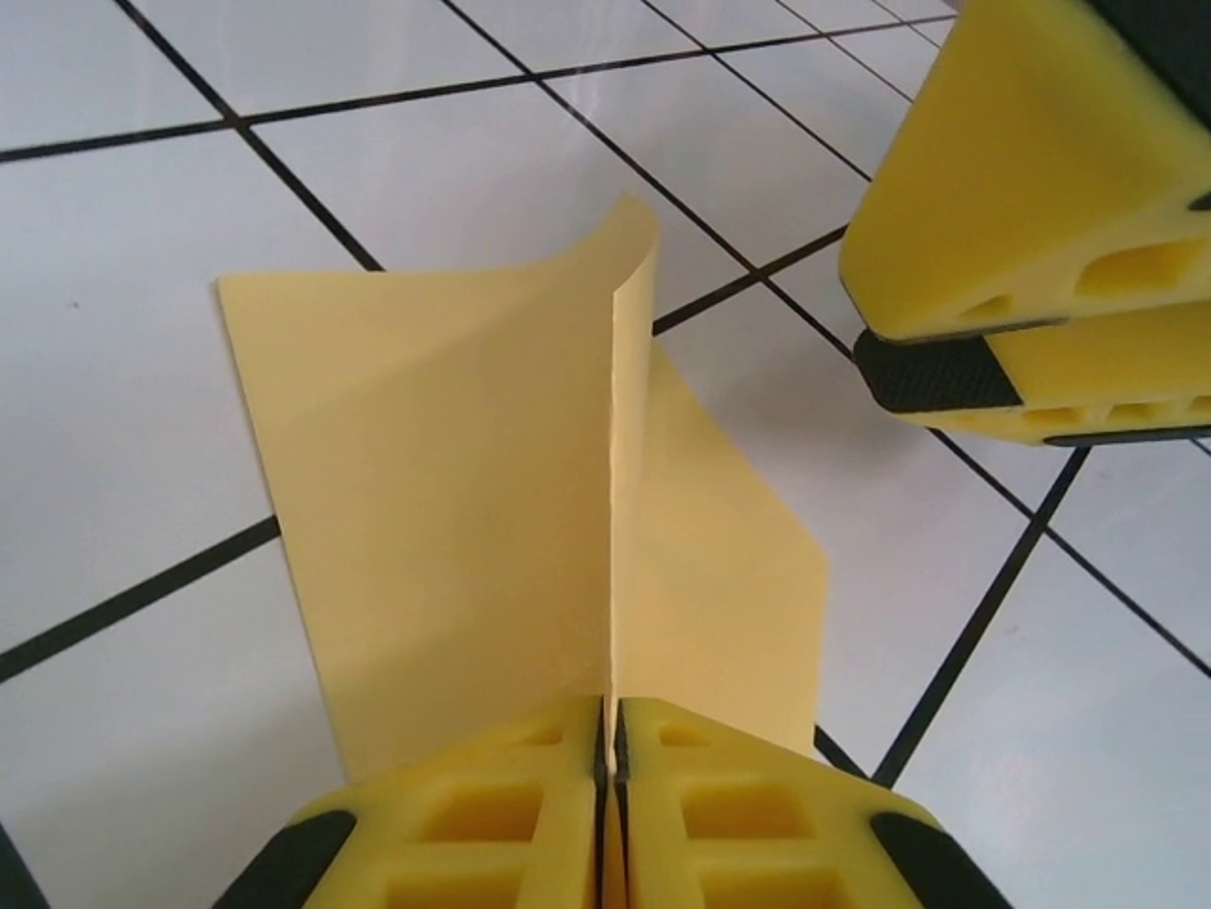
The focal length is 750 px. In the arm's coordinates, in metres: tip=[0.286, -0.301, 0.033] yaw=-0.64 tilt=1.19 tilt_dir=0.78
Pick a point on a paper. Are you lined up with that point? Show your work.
Paper: at (523, 525)
Going straight down, the gripper lands at: (551, 789)
Offset right in the image ≈ -0.008 m
Offset up in the image ≈ 0.045 m
Image right, in the arm's axes = (cos(yaw), sin(yaw)) = (cos(-0.64), sin(-0.64)) = (0.802, -0.597)
Image up, in the arm's axes = (-sin(yaw), cos(yaw)) = (0.597, 0.802)
Move = offset right * image right + offset up * image up = -0.008 * (0.802, -0.597) + 0.045 * (0.597, 0.802) = (0.020, 0.041) m
New position = tip + move = (0.286, -0.301) + (0.020, 0.041) = (0.306, -0.260) m
Length of the move = sqrt(0.020^2 + 0.041^2) = 0.046 m
Lined up (within 0.02 m)? 0.046 >= 0.02, so no
